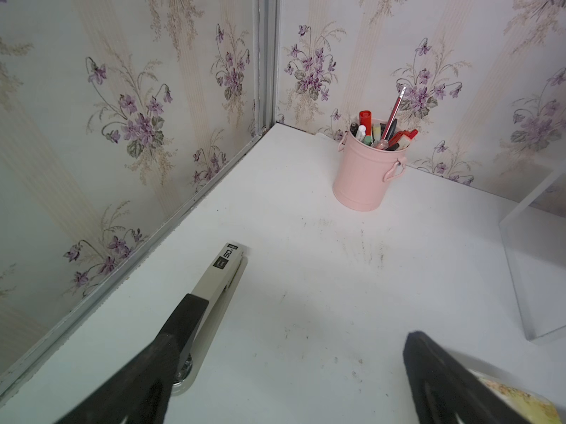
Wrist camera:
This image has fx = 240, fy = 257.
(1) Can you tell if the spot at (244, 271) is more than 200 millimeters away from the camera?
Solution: Yes
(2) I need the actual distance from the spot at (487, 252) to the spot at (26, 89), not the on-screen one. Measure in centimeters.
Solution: Straight line: 59.9 centimeters.
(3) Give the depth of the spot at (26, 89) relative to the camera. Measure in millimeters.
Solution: It's 216 millimeters away.
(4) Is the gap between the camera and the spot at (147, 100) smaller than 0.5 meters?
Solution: Yes
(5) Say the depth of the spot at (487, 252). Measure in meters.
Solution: 0.371 meters, roughly.
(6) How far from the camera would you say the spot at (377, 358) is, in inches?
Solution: That's 10.4 inches.
